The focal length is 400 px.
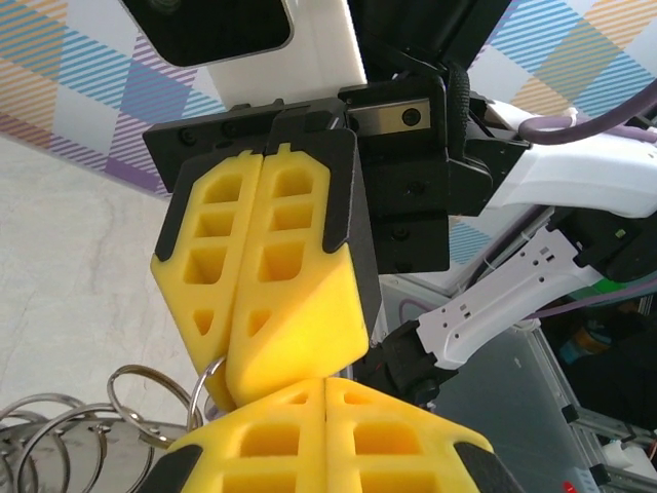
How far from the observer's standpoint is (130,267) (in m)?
0.530

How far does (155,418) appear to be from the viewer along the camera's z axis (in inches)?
16.40

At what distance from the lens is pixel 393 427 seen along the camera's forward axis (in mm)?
72

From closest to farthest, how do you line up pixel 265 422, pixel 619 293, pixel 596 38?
pixel 265 422
pixel 619 293
pixel 596 38

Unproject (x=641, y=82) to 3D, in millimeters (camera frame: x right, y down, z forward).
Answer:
(490, -254, 614)

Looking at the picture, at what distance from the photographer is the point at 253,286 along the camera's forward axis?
0.287 feet

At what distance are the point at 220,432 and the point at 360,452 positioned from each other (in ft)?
0.083

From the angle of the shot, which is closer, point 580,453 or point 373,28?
point 373,28

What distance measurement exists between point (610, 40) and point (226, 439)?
74.1 centimetres

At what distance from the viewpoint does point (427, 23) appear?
16.9 centimetres

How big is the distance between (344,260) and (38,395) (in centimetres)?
41.0

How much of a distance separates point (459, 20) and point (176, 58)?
0.123 m

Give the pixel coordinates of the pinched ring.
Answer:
(202, 376)

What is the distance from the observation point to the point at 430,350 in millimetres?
481

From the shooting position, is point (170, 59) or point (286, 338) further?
point (170, 59)

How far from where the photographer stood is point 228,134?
13.1 cm

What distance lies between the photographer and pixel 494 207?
0.880ft

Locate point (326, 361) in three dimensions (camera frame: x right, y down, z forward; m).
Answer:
(0.001, 0.026, 0.092)
